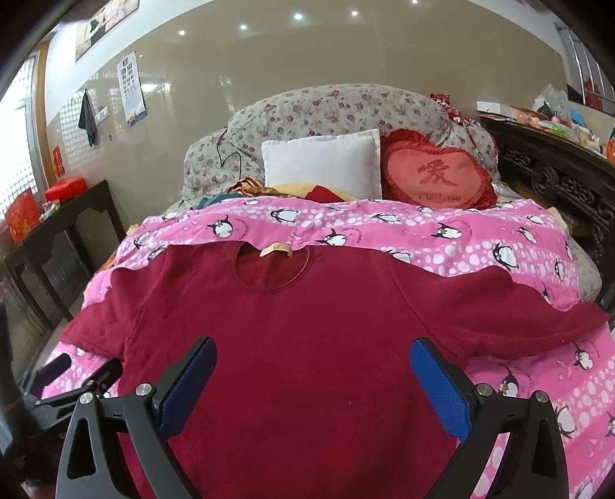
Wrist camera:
The estimated depth of the spot at (253, 334) from the camera is 22.7 cm.
Taking depth into account, the spot at (173, 420) and the spot at (253, 334) are 16.7 cm apart.
In the depth comparison of the spot at (314, 99) and the spot at (148, 247), the closer one is the spot at (148, 247).
The distance from the camera to the spot at (429, 296) is 22.5 cm.
The direct distance between the spot at (148, 247) and the spot at (314, 99) works out to 73.9 cm.
Looking through the camera, the spot at (226, 189) is about 81.0 cm away.
